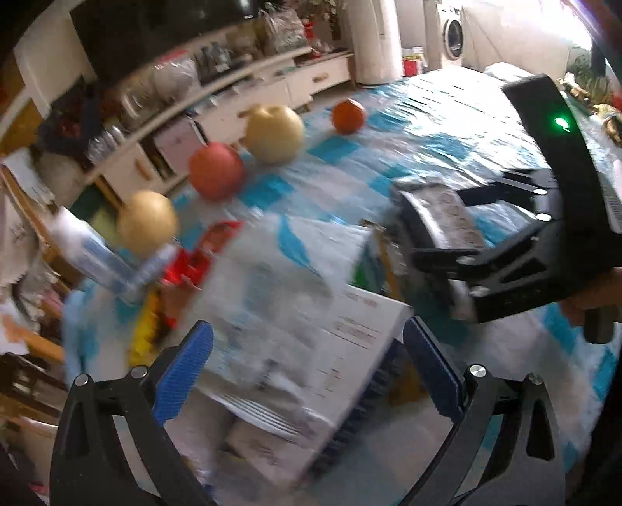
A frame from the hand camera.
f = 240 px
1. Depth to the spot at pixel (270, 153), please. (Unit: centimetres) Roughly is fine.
Looking through the camera, the spot at pixel (270, 153) is about 27 centimetres away.
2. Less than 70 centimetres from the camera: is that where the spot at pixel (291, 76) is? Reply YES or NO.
NO
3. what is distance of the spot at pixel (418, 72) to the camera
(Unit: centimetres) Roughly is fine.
Seen from the camera, the spot at pixel (418, 72) lies at a depth of 146 centimetres.
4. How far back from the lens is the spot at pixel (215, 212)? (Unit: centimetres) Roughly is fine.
The z-distance from the camera to the spot at pixel (215, 212) is 26 centimetres.
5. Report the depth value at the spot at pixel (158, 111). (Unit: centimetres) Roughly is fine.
The z-distance from the camera to the spot at pixel (158, 111) is 84 centimetres.
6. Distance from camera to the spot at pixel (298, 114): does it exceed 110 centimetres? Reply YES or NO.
YES
